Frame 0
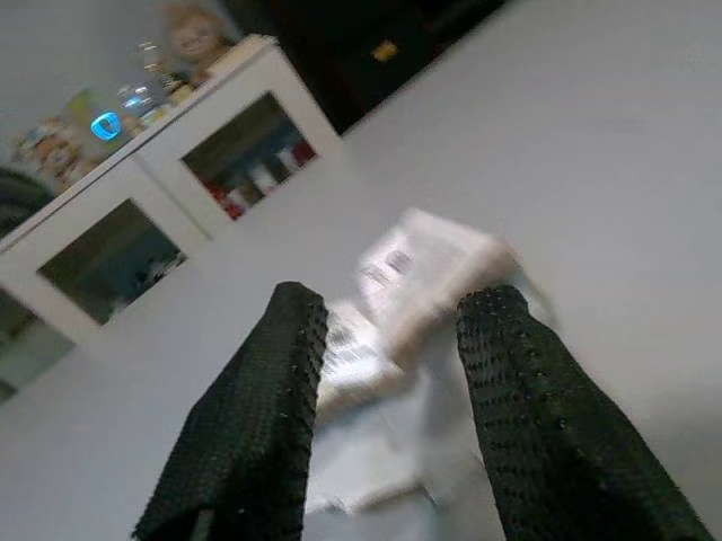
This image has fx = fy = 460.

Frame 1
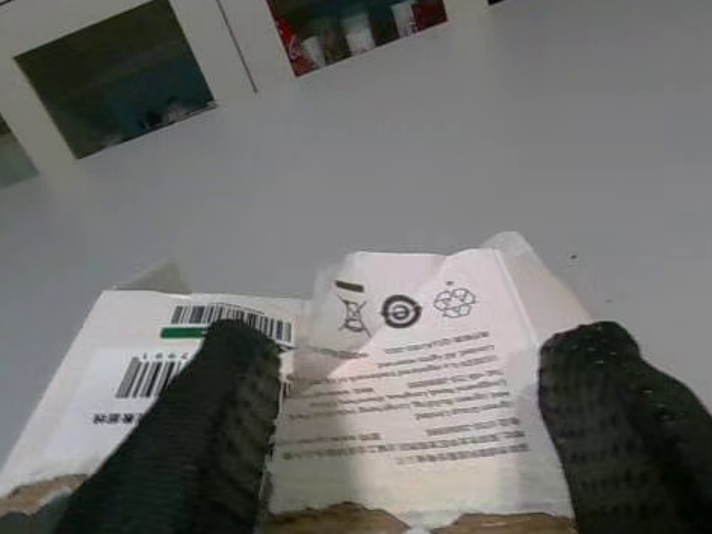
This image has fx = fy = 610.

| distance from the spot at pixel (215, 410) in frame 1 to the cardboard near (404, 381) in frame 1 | 0.057 metres |
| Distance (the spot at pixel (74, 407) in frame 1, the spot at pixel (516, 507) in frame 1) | 0.086 metres |
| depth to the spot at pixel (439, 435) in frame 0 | 0.126 metres |
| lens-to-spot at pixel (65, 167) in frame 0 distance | 1.036 metres |
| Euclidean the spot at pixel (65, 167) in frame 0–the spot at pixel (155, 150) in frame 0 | 0.321 metres |
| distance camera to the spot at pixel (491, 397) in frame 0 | 0.082 metres |
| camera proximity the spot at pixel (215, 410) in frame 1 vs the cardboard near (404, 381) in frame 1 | the spot at pixel (215, 410) in frame 1 |
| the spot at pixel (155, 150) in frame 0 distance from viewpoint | 0.875 metres |
